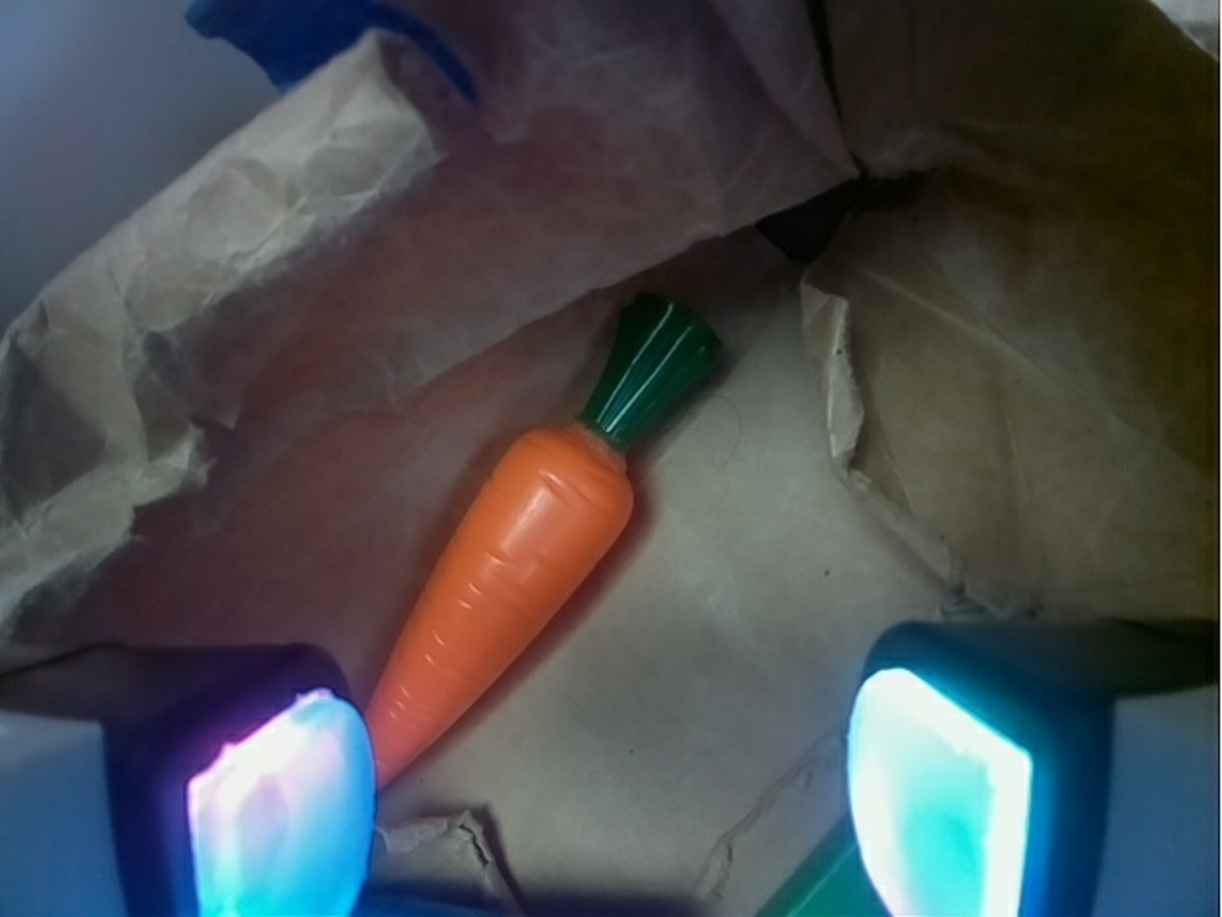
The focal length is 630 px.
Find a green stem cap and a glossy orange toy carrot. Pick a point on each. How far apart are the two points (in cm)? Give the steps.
Green stem cap: at (663, 352), depth ~ 12.8 cm
Glossy orange toy carrot: at (554, 505), depth ~ 12.4 cm
Offset across the image ~ 3.8 cm
Depth offset = 12.8 - 12.4 = 0.4 cm
Total distance = sqrt(offset across the image**2 + depth offset**2) = sqrt(3.8**2 + 0.4**2) = 3.8 cm
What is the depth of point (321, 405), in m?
0.110
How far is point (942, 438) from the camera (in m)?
0.121
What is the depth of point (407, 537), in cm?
14.1
